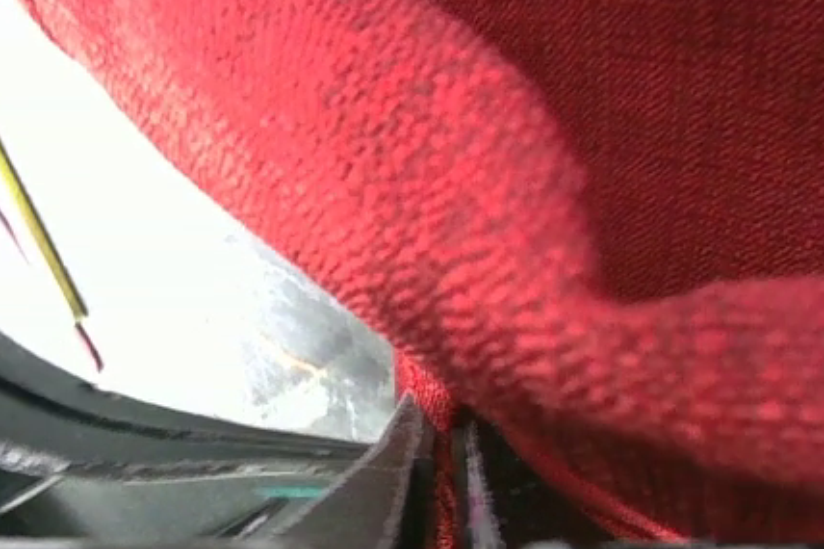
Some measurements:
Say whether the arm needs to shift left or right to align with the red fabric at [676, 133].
Right.
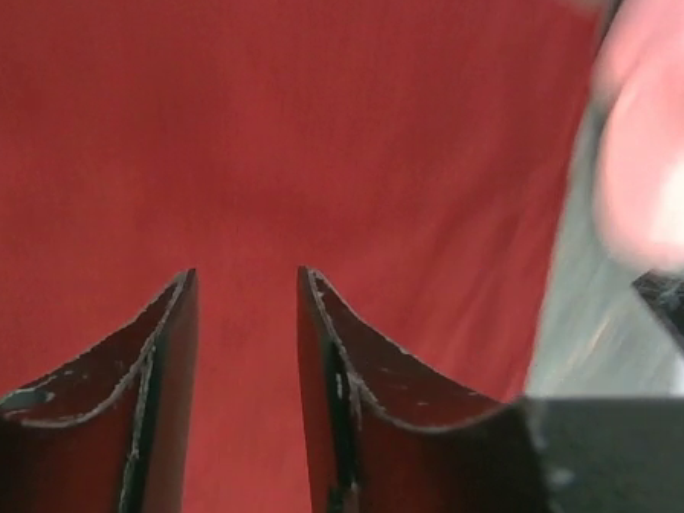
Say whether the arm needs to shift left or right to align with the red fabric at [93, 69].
Left.
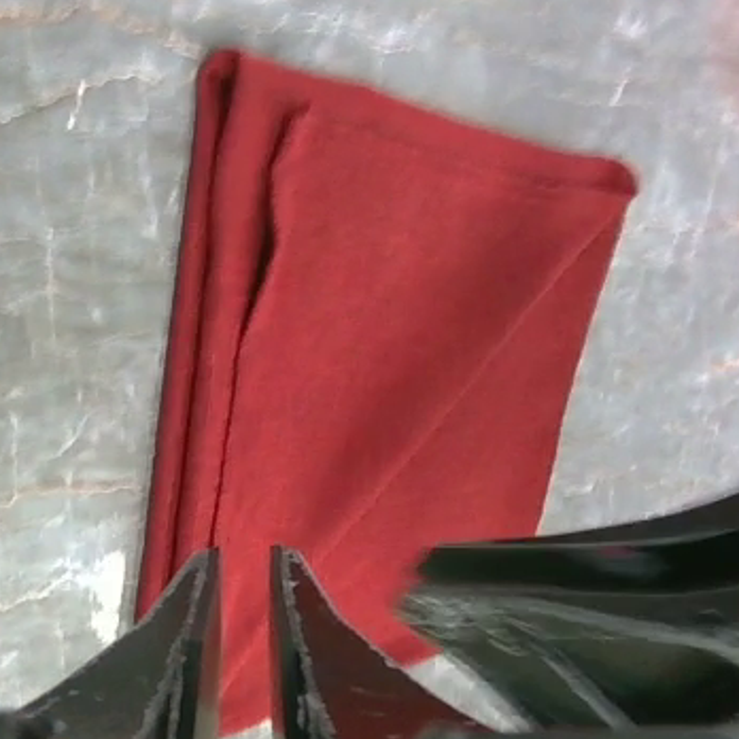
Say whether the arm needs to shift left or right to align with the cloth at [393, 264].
Right.
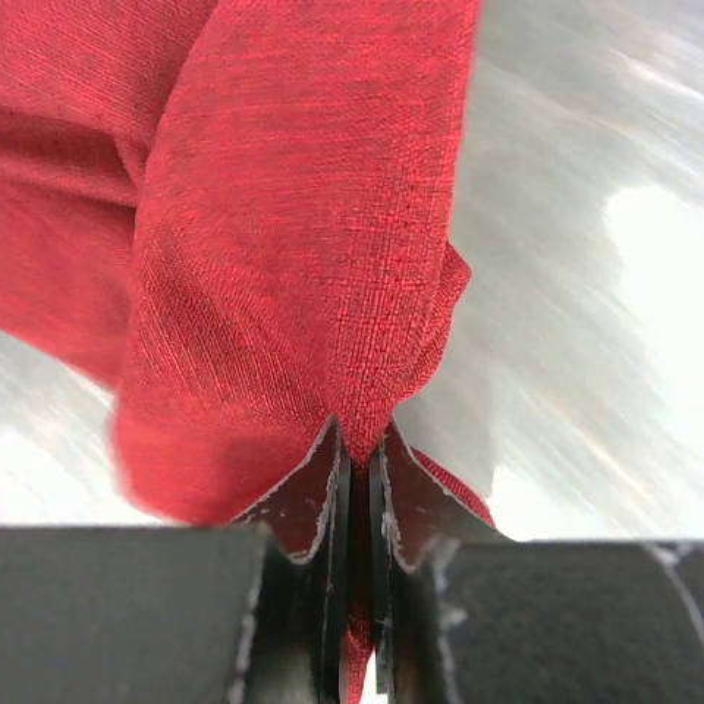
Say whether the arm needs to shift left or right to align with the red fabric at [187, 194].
Left.
